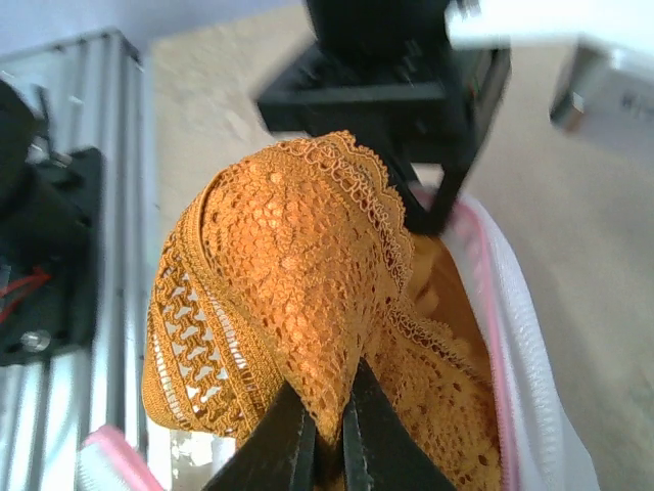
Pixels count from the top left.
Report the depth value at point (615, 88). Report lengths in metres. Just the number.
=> 0.096
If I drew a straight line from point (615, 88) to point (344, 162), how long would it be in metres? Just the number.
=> 0.069
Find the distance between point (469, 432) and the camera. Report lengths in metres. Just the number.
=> 0.119
